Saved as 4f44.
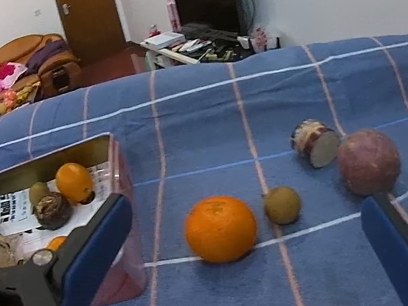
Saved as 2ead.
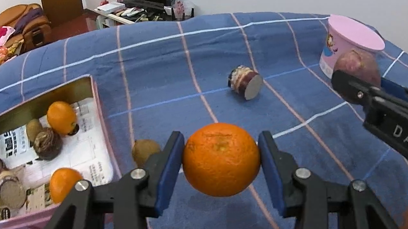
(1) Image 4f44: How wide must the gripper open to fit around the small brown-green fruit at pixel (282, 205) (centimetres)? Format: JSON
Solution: {"result_cm": 2.6}
